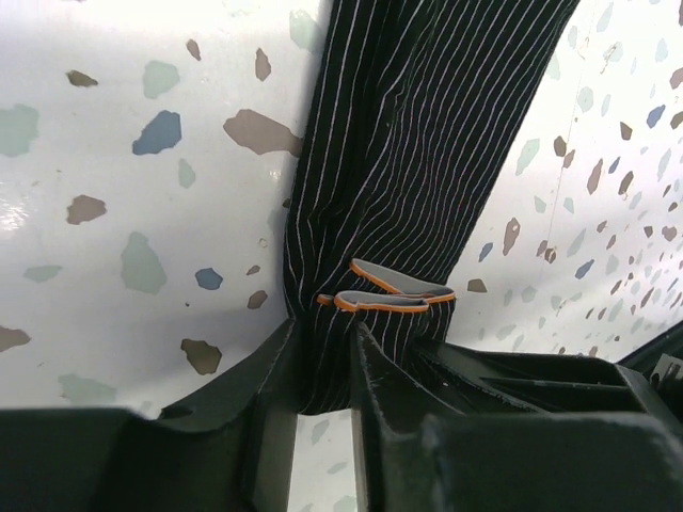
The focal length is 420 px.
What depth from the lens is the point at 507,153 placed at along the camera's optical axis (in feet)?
0.611

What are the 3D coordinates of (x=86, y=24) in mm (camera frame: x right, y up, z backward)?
(-64, 58, -101)

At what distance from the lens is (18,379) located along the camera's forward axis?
122mm

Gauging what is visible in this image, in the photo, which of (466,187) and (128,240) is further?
(466,187)

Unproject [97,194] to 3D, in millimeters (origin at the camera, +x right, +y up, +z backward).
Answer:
(-70, 18, -115)

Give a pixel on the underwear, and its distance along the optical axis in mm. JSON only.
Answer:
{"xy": [427, 160], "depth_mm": 166}

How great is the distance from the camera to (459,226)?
7.40 inches

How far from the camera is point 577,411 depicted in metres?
0.146

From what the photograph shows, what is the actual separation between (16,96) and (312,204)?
0.085m

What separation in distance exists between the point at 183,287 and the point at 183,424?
8.3 cm

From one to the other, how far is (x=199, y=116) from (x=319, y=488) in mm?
191

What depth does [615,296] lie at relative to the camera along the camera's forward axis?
0.322 m

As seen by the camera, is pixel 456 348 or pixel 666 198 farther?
pixel 666 198

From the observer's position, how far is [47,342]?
4.84 inches

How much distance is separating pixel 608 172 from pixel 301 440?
9.20 inches

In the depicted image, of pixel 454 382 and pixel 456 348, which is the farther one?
pixel 456 348

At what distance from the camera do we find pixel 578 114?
214 millimetres

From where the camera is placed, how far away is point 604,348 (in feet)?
1.149
